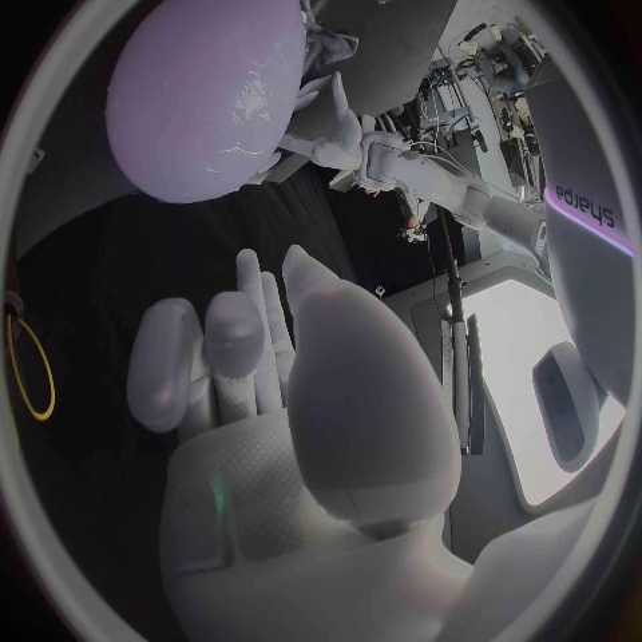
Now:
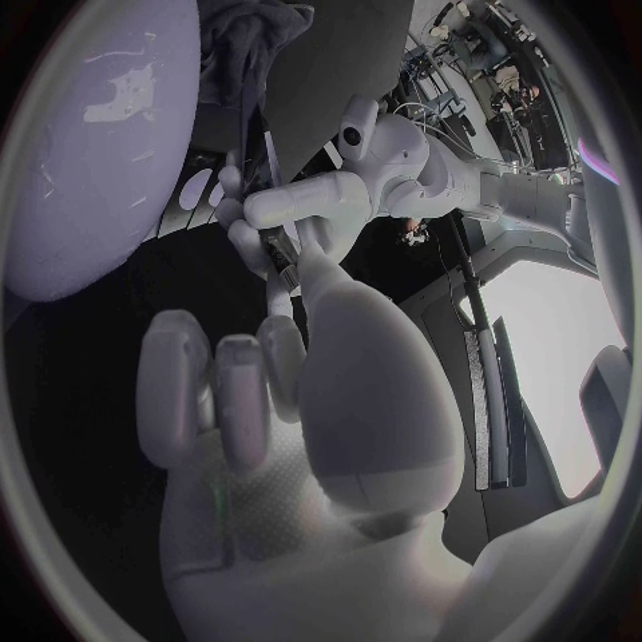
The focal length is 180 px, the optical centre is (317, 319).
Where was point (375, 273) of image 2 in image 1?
[371, 261]
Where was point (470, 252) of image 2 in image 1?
[463, 259]
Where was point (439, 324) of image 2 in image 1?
[425, 321]
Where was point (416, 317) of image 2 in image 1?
[405, 310]
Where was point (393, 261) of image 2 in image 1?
[390, 253]
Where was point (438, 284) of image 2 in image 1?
[429, 284]
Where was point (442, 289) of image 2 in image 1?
[433, 289]
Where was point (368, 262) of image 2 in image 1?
[366, 249]
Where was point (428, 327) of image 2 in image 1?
[415, 321]
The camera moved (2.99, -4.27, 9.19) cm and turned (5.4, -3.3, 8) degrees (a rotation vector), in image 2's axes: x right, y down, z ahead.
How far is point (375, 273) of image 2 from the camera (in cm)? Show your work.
In image 1: (371, 261)
Lens distortion: too large to triangulate
Depth: about 281.4 cm
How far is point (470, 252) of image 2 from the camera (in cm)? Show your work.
In image 1: (463, 259)
Lens distortion: too large to triangulate
Depth: about 217.2 cm
